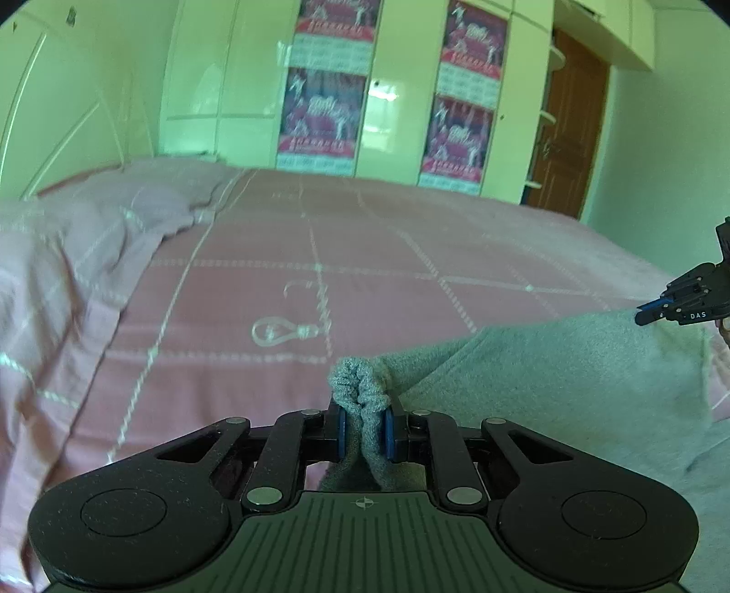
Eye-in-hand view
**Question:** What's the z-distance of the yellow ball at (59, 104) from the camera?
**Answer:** I can't tell, because I don't see any yellow ball.

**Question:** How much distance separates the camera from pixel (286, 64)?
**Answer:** Looks like 125.8 cm.

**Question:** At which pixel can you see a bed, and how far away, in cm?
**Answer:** (365, 274), 40.7 cm

